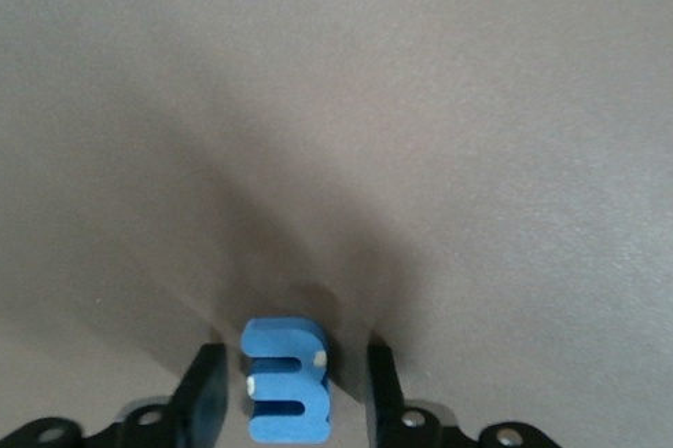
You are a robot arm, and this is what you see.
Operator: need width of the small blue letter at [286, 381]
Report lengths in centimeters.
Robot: I'd estimate 2.3 cm.
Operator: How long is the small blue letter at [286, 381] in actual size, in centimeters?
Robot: I'd say 3.7 cm.
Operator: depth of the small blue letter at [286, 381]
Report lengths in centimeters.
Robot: The depth is 14.8 cm.
